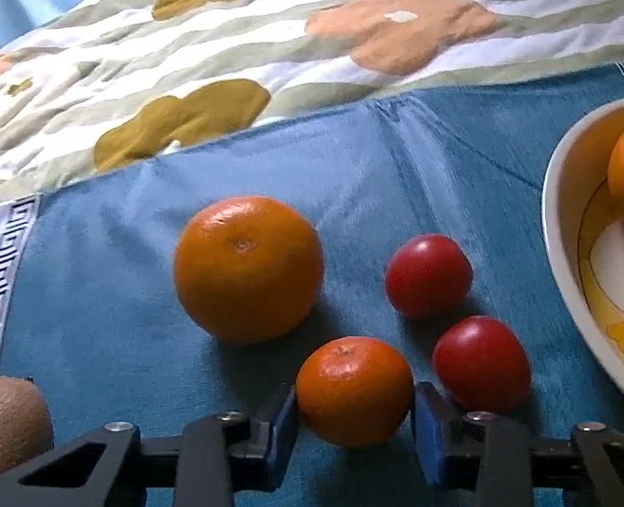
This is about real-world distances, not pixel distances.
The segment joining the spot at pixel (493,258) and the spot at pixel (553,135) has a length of 3.8 inches.
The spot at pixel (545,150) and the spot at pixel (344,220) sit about 4.4 inches from each other.
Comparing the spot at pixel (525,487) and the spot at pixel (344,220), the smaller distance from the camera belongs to the spot at pixel (525,487).
